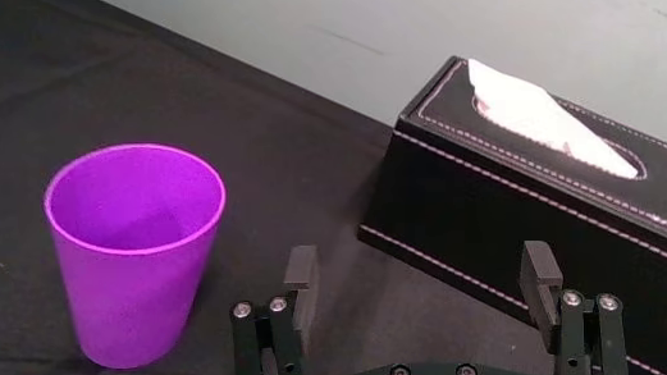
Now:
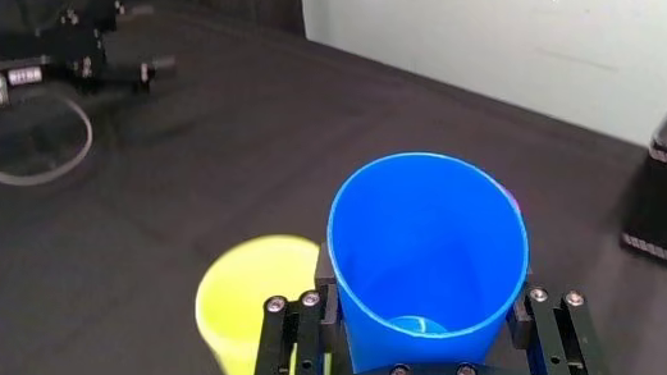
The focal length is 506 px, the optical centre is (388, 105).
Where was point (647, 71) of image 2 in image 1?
[412, 59]
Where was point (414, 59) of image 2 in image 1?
[173, 17]
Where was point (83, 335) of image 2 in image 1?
out of view
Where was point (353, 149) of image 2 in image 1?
[40, 105]
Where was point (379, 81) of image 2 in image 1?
[105, 27]
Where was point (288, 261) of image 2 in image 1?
out of view
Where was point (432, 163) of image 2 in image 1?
moved
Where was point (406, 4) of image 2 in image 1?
out of view
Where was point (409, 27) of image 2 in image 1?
out of view
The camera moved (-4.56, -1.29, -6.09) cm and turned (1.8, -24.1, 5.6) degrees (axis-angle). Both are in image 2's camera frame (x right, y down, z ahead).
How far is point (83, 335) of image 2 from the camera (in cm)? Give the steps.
Match in image 1: out of view, so can't triangulate
Estimated depth ≈ 30.2 cm
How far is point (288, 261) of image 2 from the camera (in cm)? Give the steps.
Match in image 1: out of view, so can't triangulate
Estimated depth ≈ 25.6 cm
